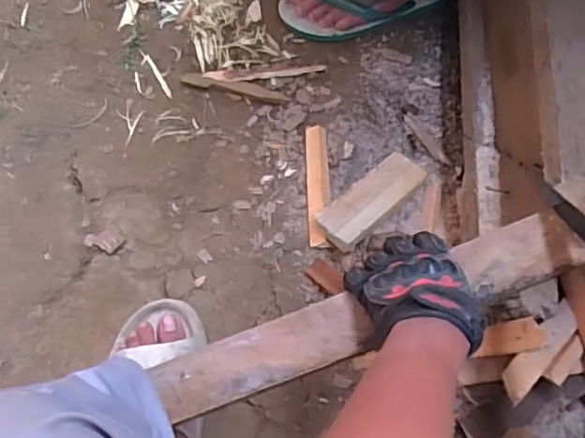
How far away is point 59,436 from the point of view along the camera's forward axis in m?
0.23

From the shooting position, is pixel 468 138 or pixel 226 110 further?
pixel 226 110

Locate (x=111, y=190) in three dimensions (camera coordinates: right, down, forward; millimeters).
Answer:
(-255, -40, 837)

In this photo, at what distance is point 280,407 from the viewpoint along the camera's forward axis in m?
0.73

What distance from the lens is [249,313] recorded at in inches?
30.27

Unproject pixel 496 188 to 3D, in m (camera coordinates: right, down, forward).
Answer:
(0.248, -0.037, 0.726)

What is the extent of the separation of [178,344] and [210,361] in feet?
0.46

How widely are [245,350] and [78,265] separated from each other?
0.33 metres

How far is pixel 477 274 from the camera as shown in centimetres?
56.8

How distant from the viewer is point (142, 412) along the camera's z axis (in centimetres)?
50.6

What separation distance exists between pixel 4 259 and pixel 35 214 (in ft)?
0.24

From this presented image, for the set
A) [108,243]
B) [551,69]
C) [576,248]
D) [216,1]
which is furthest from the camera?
[216,1]

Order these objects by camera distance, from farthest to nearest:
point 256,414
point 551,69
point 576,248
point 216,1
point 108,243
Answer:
point 216,1
point 108,243
point 256,414
point 551,69
point 576,248

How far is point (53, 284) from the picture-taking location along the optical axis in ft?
2.59

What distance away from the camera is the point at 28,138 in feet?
2.86

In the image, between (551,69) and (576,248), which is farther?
(551,69)

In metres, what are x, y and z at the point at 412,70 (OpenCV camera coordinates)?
(0.180, -0.224, 0.898)

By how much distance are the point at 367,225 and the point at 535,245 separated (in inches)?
9.85

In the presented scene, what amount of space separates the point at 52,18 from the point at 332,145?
19.03 inches

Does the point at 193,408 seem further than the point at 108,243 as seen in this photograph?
No

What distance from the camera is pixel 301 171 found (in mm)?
840

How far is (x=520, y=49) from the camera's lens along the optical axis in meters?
0.73

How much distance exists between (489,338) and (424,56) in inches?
17.52
